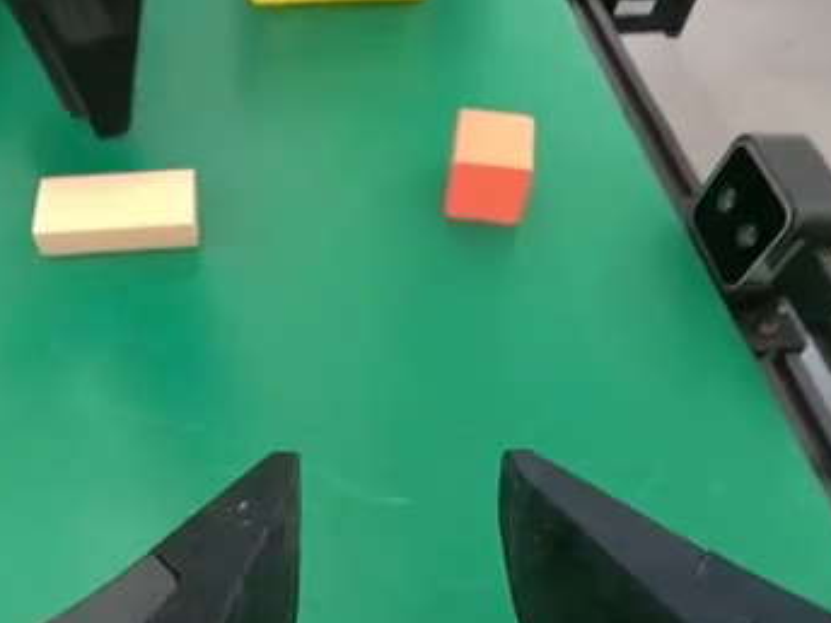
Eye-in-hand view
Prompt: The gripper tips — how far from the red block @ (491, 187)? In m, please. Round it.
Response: 0.21m

